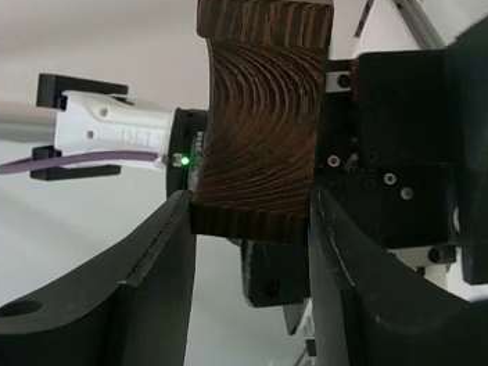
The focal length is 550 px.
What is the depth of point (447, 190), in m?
0.24
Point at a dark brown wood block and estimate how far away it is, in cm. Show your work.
Location: (268, 33)
Endpoints: (210, 109), (317, 118)
Apparent span = sqrt((317 - 210)^2 + (118 - 109)^2) = 107 px
True span: about 2.7 cm
Depth = focal length * true span / apparent span = 550 * 2.7 / 107 = 13.9 cm
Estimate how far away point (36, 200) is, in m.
1.05
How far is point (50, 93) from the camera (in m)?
0.39
